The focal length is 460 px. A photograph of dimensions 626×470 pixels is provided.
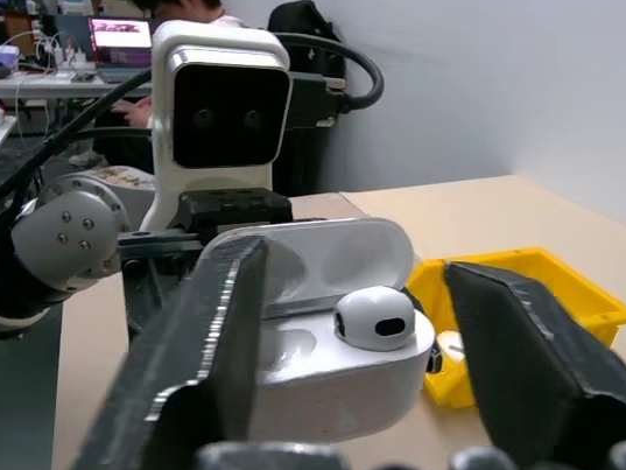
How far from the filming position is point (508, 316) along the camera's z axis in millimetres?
72

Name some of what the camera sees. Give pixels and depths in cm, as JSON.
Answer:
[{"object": "open white case", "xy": [330, 357], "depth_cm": 10.4}]

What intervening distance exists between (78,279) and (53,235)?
0.089 feet

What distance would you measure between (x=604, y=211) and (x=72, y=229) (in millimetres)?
739

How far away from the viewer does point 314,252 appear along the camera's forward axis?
0.116m

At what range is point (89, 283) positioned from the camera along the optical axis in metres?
0.251

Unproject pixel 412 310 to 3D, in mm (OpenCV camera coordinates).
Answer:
(23, 18, 107)

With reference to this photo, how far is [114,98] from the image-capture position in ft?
0.708

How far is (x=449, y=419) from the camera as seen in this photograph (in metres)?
0.322

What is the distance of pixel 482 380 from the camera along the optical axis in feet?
0.264

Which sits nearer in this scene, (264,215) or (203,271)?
(203,271)

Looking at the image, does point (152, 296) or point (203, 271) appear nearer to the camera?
point (203, 271)

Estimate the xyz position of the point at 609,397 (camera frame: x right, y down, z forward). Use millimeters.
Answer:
(37, 21, 57)

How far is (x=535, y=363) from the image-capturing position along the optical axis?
6.4 cm

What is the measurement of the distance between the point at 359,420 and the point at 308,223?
0.049m

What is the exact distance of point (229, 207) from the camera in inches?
6.21

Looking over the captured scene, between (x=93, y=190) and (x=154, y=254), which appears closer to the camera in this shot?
(x=154, y=254)

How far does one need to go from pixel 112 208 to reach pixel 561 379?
220 millimetres
